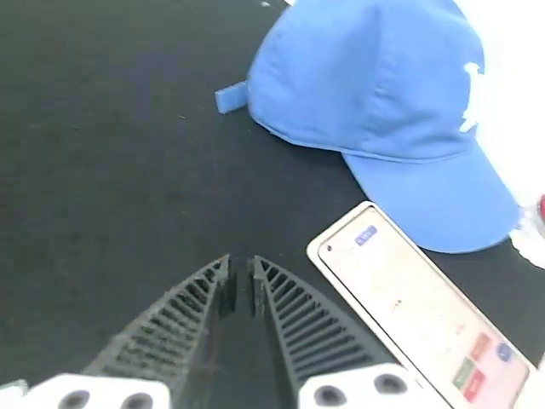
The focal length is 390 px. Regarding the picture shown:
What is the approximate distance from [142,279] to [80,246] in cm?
3.9

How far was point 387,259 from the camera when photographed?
26.6cm

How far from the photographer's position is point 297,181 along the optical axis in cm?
27.8

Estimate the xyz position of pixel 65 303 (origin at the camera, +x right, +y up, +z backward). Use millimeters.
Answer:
(-102, -53, -198)

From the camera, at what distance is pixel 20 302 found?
19.3 cm

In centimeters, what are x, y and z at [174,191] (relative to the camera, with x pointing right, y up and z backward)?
(-5.9, 0.5, -24.6)

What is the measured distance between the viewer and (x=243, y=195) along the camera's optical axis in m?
0.259

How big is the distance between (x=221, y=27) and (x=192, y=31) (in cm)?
2.8

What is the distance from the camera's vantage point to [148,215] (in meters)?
0.233

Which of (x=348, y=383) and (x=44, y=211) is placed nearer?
(x=348, y=383)

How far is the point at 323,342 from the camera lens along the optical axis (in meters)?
0.092

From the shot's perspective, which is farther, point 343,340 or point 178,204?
point 178,204

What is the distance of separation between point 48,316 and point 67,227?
48 millimetres

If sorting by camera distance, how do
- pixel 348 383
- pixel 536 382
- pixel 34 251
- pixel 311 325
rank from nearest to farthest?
pixel 348 383
pixel 311 325
pixel 34 251
pixel 536 382

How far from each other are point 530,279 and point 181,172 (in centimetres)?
27.7

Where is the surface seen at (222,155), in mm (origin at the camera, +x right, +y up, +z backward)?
(-31, 31, -270)

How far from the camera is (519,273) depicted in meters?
0.300

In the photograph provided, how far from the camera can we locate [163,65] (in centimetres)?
29.3

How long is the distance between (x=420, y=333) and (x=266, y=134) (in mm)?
172

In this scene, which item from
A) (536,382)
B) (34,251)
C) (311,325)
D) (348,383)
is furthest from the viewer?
(536,382)

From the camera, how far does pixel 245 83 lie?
0.306 metres

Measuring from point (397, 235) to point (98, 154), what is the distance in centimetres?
20.9
